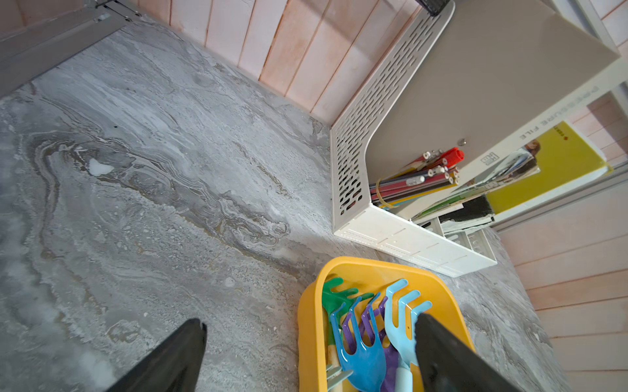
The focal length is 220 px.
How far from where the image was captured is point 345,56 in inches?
17.72

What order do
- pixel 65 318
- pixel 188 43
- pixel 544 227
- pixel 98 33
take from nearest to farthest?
pixel 65 318 → pixel 98 33 → pixel 188 43 → pixel 544 227

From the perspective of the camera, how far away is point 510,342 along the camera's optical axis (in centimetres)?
46.2

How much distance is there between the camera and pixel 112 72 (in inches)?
11.65

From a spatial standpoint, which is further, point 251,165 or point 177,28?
point 177,28

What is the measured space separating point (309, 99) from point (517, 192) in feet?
1.424

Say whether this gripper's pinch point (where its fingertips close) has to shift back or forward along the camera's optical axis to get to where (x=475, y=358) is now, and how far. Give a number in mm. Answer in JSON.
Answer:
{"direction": "back", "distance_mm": 29}

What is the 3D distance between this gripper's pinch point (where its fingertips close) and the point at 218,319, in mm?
167

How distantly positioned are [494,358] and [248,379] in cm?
46.8

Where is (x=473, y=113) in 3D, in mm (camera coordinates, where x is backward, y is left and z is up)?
(-245, -184, 91)

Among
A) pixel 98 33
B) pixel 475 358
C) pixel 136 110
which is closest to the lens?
pixel 475 358

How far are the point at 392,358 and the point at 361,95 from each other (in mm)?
400

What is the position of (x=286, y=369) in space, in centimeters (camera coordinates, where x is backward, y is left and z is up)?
(-22.9, 2.4, -16.6)

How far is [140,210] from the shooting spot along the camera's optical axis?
0.232m

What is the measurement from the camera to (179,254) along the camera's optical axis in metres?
0.231

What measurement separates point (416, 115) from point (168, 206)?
33.6cm

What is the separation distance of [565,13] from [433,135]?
0.133 metres

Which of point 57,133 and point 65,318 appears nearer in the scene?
point 65,318

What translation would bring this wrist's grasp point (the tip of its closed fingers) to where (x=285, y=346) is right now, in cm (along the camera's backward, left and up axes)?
(-14.4, 2.5, -9.9)

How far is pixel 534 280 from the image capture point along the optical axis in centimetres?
65.0

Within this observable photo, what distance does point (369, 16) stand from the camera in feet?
1.325

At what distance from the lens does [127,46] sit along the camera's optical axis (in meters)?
0.332

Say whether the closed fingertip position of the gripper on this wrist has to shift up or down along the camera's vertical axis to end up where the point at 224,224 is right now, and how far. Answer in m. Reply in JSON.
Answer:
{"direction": "up", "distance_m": 0.023}

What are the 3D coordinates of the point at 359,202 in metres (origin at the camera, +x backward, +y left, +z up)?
(-0.317, -0.073, -0.003)

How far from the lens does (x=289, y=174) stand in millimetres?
367

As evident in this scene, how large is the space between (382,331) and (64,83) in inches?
18.21

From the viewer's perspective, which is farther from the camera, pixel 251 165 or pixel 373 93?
pixel 373 93
